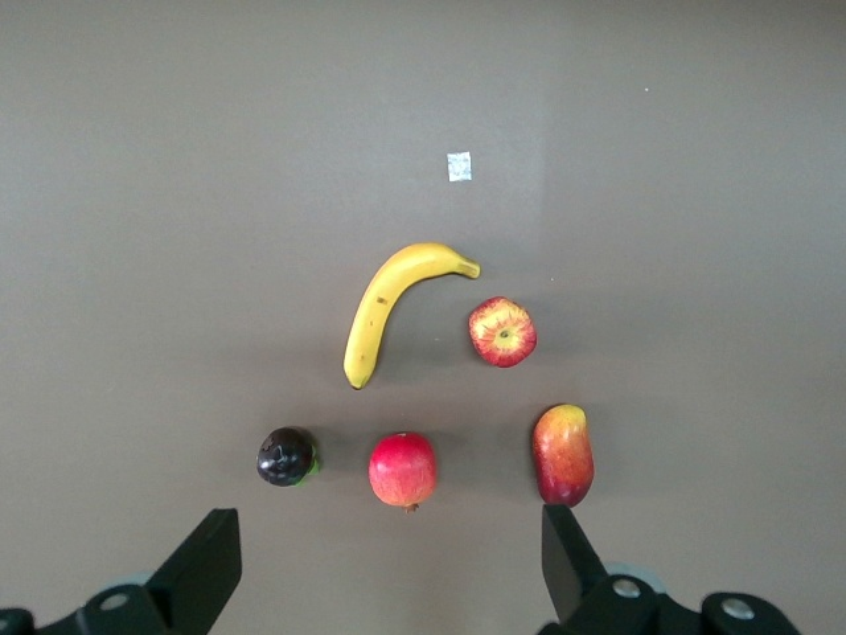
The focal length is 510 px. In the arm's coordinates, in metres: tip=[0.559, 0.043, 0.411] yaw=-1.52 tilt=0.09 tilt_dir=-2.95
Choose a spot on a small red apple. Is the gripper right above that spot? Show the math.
Small red apple: at (504, 330)
Going straight down, the gripper lands at: (413, 313)
Error right in the image ~ 0.094 m
Error up in the image ~ -0.010 m
Image right, in the arm's axes = (cos(yaw), sin(yaw)) = (cos(-1.52), sin(-1.52)) = (0.051, -0.999)
Image up, in the arm's axes = (-sin(yaw), cos(yaw)) = (0.999, 0.051)
Move = error right * image right + error up * image up = 0.094 * (0.051, -0.999) + (-0.010) * (0.999, 0.051) = (-0.005, -0.094) m
Target = tip + move = (0.559, 0.043) + (-0.005, -0.094) = (0.554, -0.051) m
Length of the move = sqrt((-0.005)**2 + (-0.094)**2) = 0.094 m
Lined up (within 0.02 m)? 0.094 >= 0.02, so no
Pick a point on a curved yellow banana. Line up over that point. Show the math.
Curved yellow banana: at (389, 304)
Going straight down, the gripper lands at: (413, 313)
Error right in the image ~ -0.024 m
Error up in the image ~ 0.015 m
Image right, in the arm's axes = (cos(yaw), sin(yaw)) = (cos(-1.52), sin(-1.52)) = (0.051, -0.999)
Image up, in the arm's axes = (-sin(yaw), cos(yaw)) = (0.999, 0.051)
Move = error right * image right + error up * image up = -0.024 * (0.051, -0.999) + 0.015 * (0.999, 0.051) = (0.014, 0.025) m
Target = tip + move = (0.559, 0.043) + (0.014, 0.025) = (0.573, 0.068) m
Length of the move = sqrt(0.014**2 + 0.025**2) = 0.029 m
Lined up to begin with (within 0.02 m)? 0.029 >= 0.02, so no
